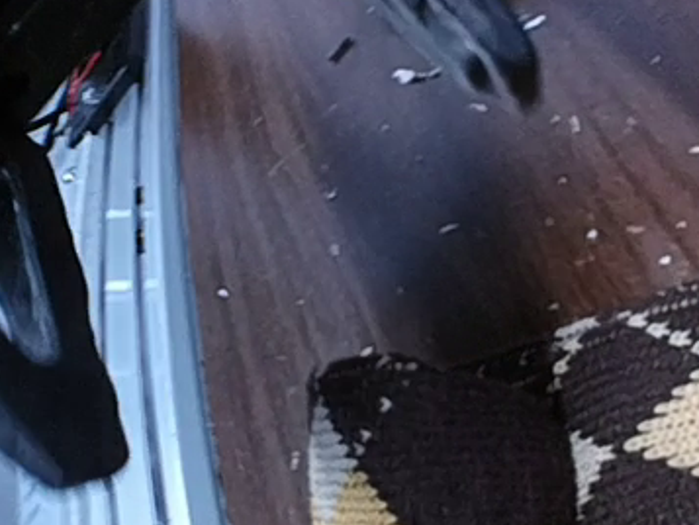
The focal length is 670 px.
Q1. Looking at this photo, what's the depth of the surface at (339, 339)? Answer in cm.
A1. 14.3 cm.

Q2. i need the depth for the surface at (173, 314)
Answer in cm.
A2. 20.5 cm.

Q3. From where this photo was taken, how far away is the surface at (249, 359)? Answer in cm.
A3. 16.5 cm.

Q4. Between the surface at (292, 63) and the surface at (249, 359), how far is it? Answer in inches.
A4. 3.9 in.

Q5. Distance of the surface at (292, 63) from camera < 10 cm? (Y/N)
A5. N.

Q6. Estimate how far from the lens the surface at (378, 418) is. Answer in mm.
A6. 82 mm.

